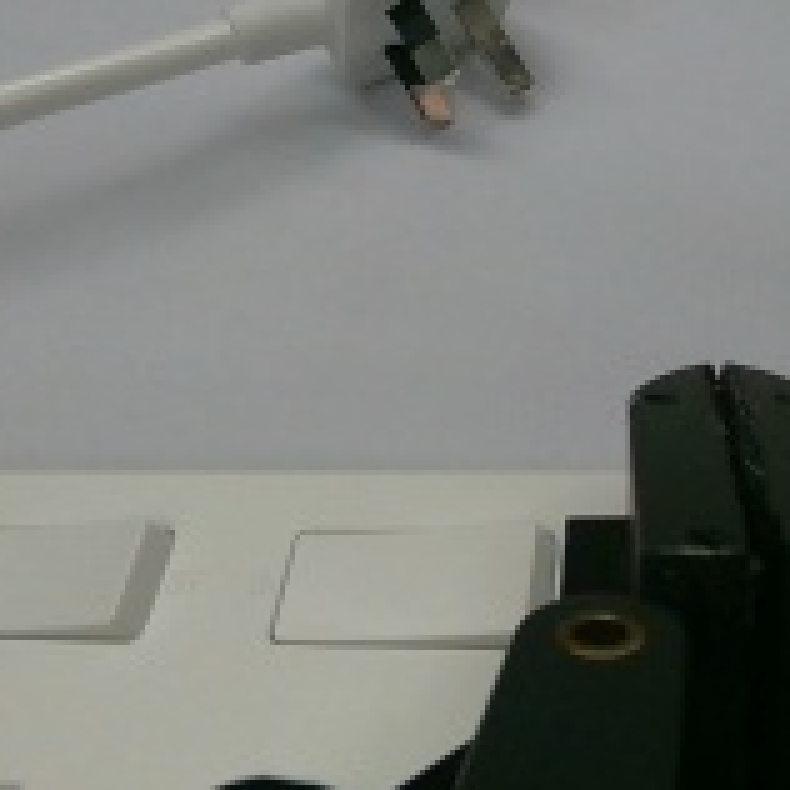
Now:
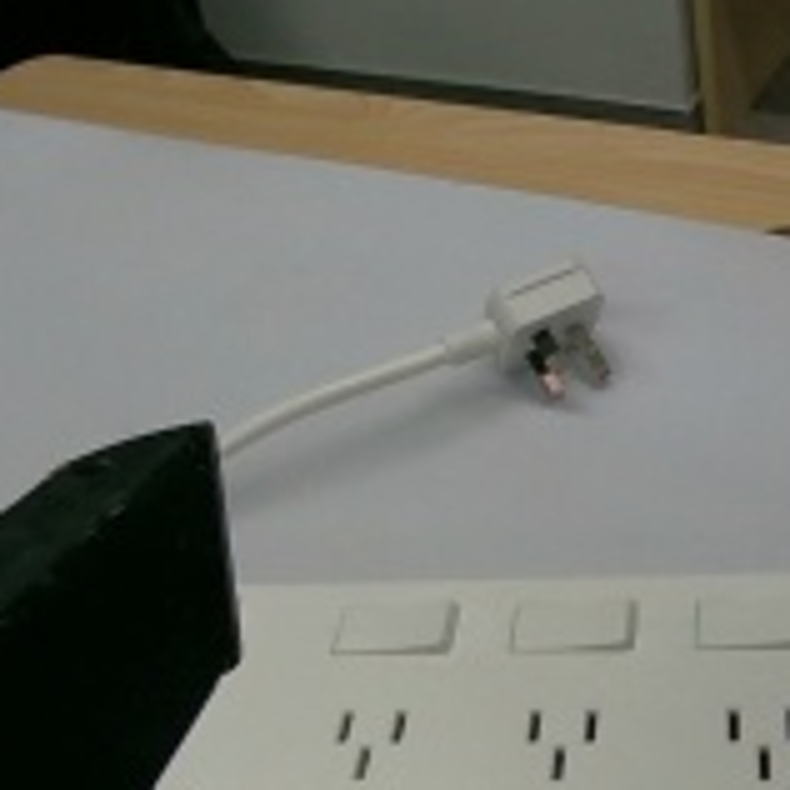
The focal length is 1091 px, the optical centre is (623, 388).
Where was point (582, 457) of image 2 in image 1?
[476, 230]
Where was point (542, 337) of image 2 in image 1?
[408, 13]
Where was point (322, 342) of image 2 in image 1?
[60, 37]
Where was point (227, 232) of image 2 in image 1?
out of view
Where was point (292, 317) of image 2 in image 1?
out of view
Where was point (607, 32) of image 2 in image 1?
out of view
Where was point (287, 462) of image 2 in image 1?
out of view
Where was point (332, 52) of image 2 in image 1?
out of view
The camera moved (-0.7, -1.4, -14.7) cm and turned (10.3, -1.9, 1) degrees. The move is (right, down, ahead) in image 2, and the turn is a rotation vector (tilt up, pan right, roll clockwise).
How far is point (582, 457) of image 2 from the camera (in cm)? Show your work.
In image 1: (476, 230)
Lens distortion: small
Corrected for the turn = (476, 230) rotated by (-10.3, 1.9, -1) degrees = (513, 430)
Parallax in x = 513 - 582 = -69 px
Pixels from centre = 513 - 623 = -110 px
Depth = (focal length * move right - pixels from centre * move ahead) / parallax = (1091 * (-0.7) - (-110) * (-14.7)) / (-69) = (-763.7 - 1617) / (-69) = -2380.7 / (-69) = 34.5 cm
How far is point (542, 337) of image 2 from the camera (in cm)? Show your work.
In image 1: (408, 13)
Lens distortion: small
Corrected for the turn = (408, 13) rotated by (-10.3, 1.9, -1) degrees = (449, 226)
Parallax in y = 226 - 337 = -111 px
Pixels from centre = 226 - 388 = -162 px
Depth = (focal length * move down - pixels from centre * move ahead) / parallax = (1091 * (-1.4) - (-162) * (-14.7)) / (-111) = (-1527.4 - 2381.4) / (-111) = -3908.8 / (-111) = 35.2 cm
